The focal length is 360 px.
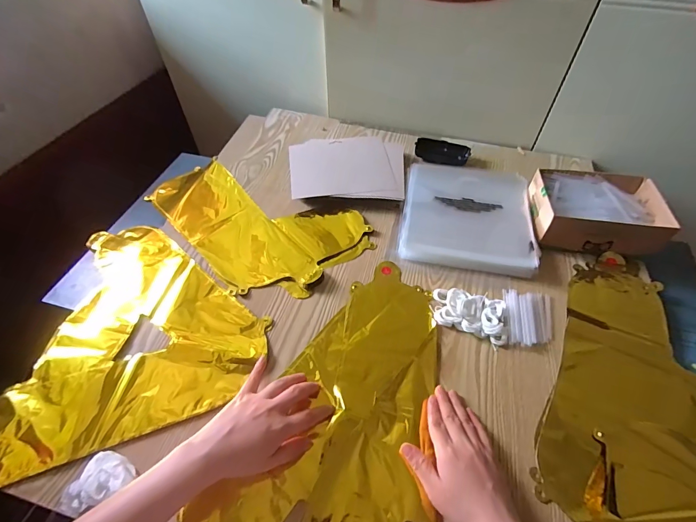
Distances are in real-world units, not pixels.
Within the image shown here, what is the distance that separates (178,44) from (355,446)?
1067 millimetres

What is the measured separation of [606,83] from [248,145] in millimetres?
751

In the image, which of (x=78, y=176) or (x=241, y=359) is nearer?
(x=241, y=359)

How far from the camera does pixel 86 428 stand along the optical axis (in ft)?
1.404

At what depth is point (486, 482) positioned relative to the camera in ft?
1.174

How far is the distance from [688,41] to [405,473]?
858 mm

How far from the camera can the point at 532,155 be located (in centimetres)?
78.4

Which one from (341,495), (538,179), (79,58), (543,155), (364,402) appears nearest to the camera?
(341,495)

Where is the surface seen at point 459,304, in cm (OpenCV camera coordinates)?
(15.9, 6.2, 51.1)

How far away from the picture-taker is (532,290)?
548mm

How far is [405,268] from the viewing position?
57.8cm

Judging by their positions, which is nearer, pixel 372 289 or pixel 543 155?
pixel 372 289

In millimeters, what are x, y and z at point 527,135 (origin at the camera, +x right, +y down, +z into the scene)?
(388, -270, 773)

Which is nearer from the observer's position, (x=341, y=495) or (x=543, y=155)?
(x=341, y=495)

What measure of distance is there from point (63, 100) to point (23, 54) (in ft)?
0.432

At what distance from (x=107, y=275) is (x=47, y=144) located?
1.901ft

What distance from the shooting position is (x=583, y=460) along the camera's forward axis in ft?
1.333

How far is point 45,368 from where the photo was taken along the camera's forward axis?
46.9 centimetres

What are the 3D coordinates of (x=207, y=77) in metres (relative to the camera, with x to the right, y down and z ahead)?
(-0.398, -0.522, 1.017)

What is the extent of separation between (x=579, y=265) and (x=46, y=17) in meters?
1.219

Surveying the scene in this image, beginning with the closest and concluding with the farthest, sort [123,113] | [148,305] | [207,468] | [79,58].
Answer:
1. [207,468]
2. [148,305]
3. [79,58]
4. [123,113]

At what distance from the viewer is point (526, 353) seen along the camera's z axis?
1.593ft

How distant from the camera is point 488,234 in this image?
1.954 ft
